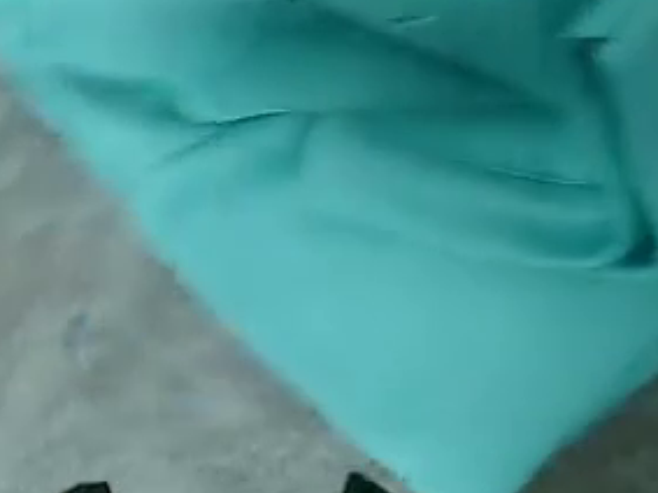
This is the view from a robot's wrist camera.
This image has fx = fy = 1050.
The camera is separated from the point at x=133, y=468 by 0.224 m.
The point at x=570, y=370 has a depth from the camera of 0.216 m.
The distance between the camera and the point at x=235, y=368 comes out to 0.221 m.
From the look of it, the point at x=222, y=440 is 0.222 m from the camera.
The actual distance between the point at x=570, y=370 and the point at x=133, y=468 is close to 0.093 m.
